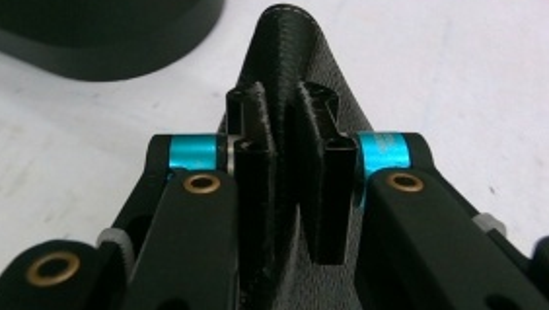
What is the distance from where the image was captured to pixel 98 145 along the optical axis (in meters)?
0.23

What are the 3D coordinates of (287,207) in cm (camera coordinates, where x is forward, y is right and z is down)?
(10.7, 0.3, 1.3)

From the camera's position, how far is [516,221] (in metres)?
0.22

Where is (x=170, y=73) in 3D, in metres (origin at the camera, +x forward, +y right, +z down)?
(0.257, -0.065, -0.051)

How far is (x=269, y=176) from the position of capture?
0.09 metres

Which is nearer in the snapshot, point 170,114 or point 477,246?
point 477,246

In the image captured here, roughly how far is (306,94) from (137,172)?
14.5 cm

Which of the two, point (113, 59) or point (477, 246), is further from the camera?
point (113, 59)

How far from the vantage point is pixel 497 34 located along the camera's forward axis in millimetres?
286

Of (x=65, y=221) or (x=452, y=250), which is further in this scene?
(x=65, y=221)

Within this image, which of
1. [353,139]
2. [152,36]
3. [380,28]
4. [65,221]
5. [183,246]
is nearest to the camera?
[183,246]

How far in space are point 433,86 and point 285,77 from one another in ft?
0.57

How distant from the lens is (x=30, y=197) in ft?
0.69

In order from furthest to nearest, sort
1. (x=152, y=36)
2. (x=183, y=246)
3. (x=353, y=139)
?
1. (x=152, y=36)
2. (x=353, y=139)
3. (x=183, y=246)

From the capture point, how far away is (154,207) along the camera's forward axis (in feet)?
0.27

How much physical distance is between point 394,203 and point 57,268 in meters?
0.05

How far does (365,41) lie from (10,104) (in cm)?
22.3

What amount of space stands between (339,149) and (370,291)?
2.8cm

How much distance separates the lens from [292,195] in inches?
4.25

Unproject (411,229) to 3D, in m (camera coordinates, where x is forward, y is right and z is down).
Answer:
(0.067, 0.021, 0.011)

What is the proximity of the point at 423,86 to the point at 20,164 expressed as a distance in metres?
0.24

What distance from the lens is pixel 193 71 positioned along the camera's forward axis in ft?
0.85

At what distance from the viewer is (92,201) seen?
0.697 ft
